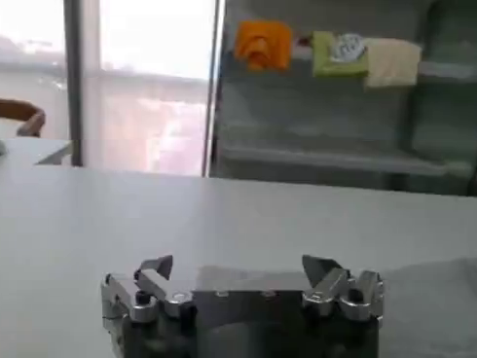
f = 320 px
Q: What does the cloth located at (x=263, y=46) measure across? Reply in plain English.
A: The true width of the cloth located at (x=263, y=46) is 7.2 in.
Q: For this image, determine the depth of the cloth located at (x=263, y=46). Reply in plain English.
A: Looking through the camera, the cloth located at (x=263, y=46) is about 40.7 in away.
